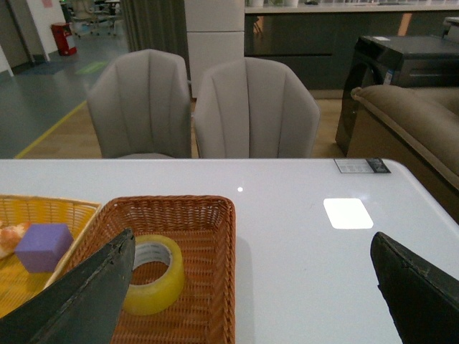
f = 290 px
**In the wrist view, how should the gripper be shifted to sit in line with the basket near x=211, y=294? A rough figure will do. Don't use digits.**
left by thirty-six millimetres, down by three hundred twelve millimetres

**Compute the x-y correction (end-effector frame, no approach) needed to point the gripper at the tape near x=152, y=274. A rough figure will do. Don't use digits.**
left by one hundred thirty-seven millimetres, down by three hundred nine millimetres

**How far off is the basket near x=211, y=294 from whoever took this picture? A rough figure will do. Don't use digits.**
four hundred forty-two millimetres

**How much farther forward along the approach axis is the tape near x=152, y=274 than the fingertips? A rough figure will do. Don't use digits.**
two hundred fifty-one millimetres

